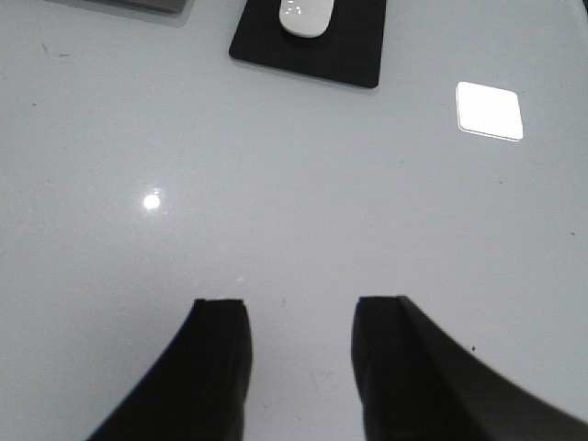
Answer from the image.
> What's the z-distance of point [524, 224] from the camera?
About 0.42 m
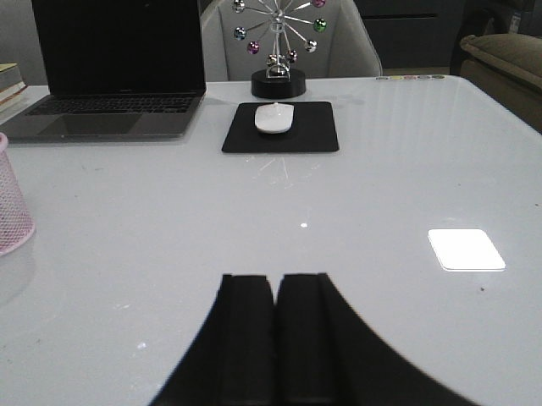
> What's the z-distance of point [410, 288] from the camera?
About 0.34 m
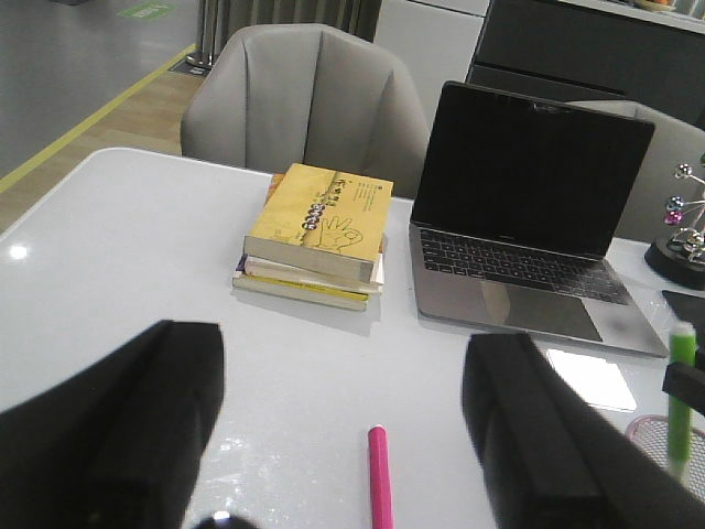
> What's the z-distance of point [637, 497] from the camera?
About 0.07 m
